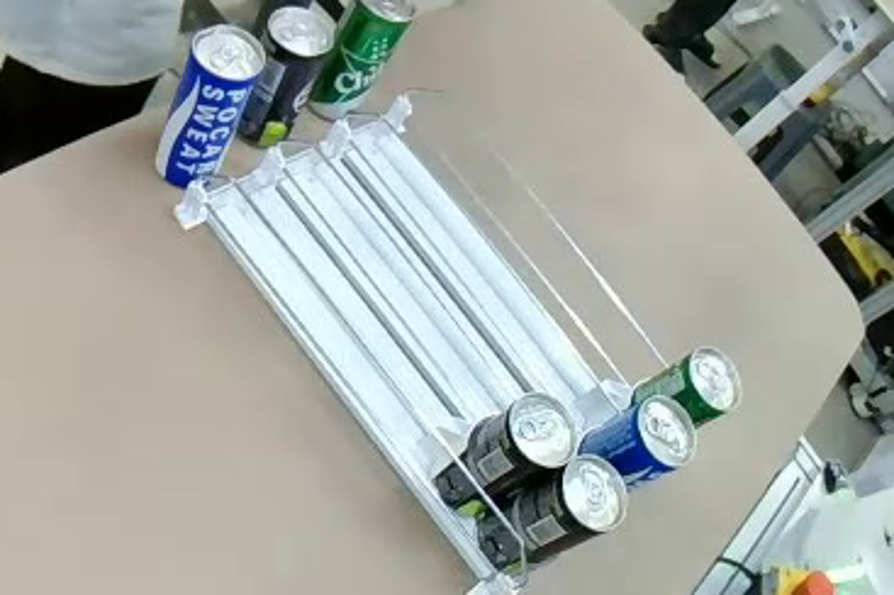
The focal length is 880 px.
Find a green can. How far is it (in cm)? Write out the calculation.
Location: (702, 384)
Edge pixels: (673, 367), (706, 421)
Span in the image = √((706 - 673)² + (421 - 367)²) = 63 px
Real span ≈ 4.7 cm
Distance from the camera = focal length × real span / span in the image = 880 × 4.7 / 63 = 65.7 cm
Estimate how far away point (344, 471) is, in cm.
63.2
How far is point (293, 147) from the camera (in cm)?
71.6
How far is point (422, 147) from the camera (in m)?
0.782
